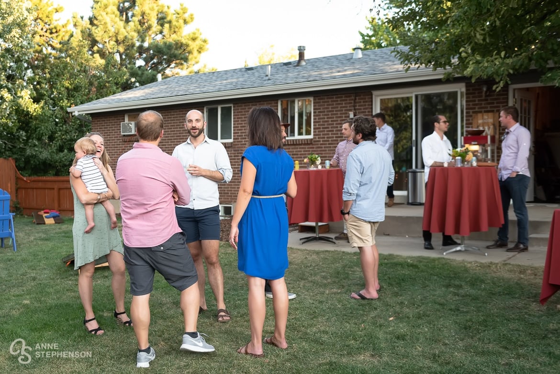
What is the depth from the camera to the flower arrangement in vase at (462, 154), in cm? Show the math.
Edge pixels: (451, 155), (472, 155)
Actual span across the view ≈ 31.7 cm
Apparent span = 472 - 451 = 21 px
Focal length ≈ 530 px
Distance = focal length · actual span / apparent span = 530 · 31.7 / 21 = 800.0 cm
